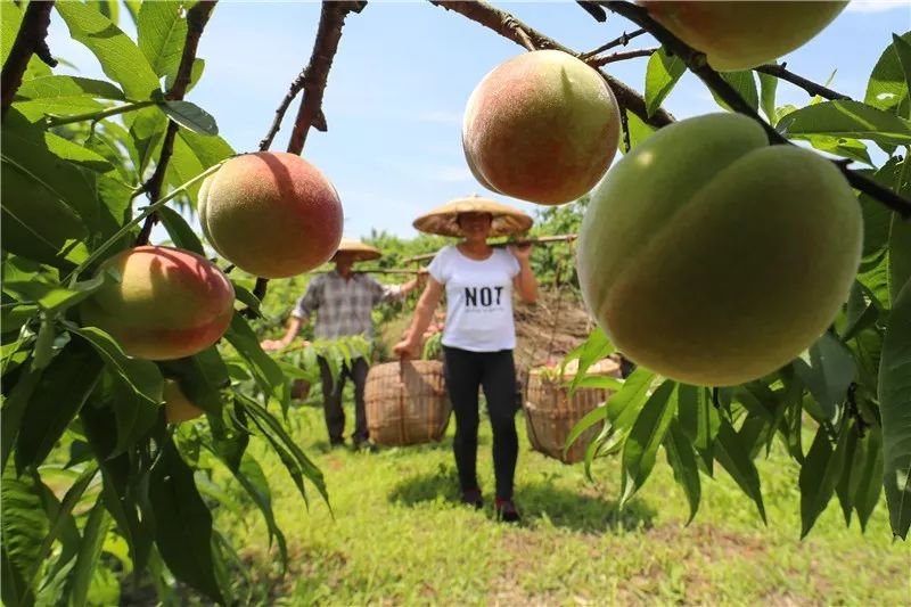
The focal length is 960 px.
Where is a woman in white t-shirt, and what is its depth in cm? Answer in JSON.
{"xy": [477, 331], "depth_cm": 432.8}
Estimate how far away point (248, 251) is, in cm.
193.6
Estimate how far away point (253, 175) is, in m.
1.924
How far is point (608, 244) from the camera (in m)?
1.626
